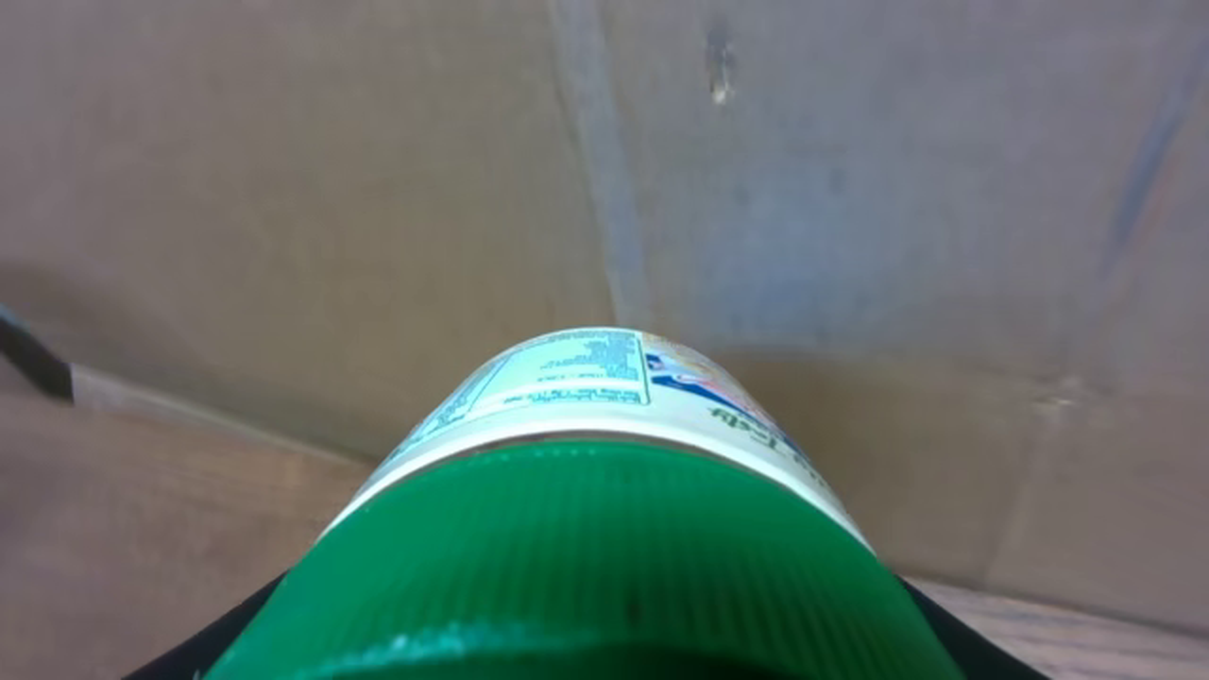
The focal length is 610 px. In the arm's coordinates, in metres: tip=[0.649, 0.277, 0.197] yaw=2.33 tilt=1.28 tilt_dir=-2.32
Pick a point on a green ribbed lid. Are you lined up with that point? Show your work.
Green ribbed lid: pixel (605, 548)
Going straight down, the gripper lands at: (598, 562)
Gap right in the picture: about 0.008 m
Gap up in the picture: about -0.019 m (measured parallel to the ground, though from here the point appears above the landing spot)
Picture right, in the arm's axes = (cos(yaw), sin(yaw)) = (cos(2.33), sin(2.33)) = (-0.688, 0.725)
Picture up, in the arm's axes = (-sin(yaw), cos(yaw)) = (-0.725, -0.688)
Move = gap right * picture right + gap up * picture up = 0.008 * (-0.688, 0.725) + (-0.019) * (-0.725, -0.688) = (0.008, 0.019) m
Goal = tip + move = (0.649, 0.277) + (0.008, 0.019) = (0.657, 0.296) m
Distance to move = sqrt(0.008^2 + 0.019^2) = 0.021 m
Lined up (within 0.02 m)? 0.021 >= 0.02, so no
